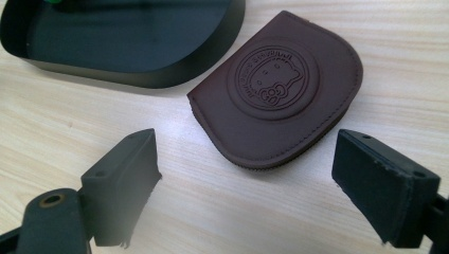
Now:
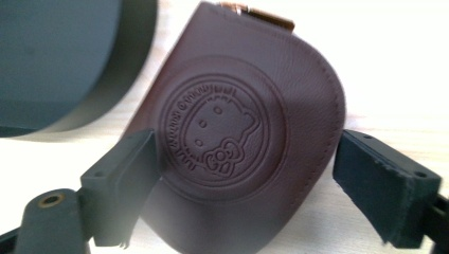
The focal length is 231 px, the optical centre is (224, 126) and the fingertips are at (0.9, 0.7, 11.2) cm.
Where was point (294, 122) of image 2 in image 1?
[325, 80]
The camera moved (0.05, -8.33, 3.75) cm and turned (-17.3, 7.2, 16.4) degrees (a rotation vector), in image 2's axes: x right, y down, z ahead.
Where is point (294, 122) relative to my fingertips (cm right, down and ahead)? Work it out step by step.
In image 1: (325, 80)
Lens distortion: small
With the camera's turn undone = (325, 80) rotated by (17.3, -7.2, -16.4) degrees = (274, -21)
Disparity in y = -21 - 122 = -143 px
Pixels from centre = -21 - 126 = -147 px
Depth = (focal length × move down - pixels from centre × move ahead) / disparity = (231 × (-8.33) - (-147) × 3.75) / (-143) = (-1924.23 - (-551.25)) / (-143) = -1372.98 / (-143) = 9.6 cm
Right of the camera = (x - centre x) × depth / focal length = (294 - 224) × 9.6 / 231 = 2.9 cm
Down from the camera = (y - centre y) × depth / focal length = (122 - 126) × 9.6 / 231 = -0.2 cm
From the fingertips = (right, down, depth) - fingertips = (2.9, -0.2, 9.6) - (0.9, 0.7, 11.2) = (2.0, -0.9, -1.6) cm
If I closed now, would that point be between the fingertips? maybe
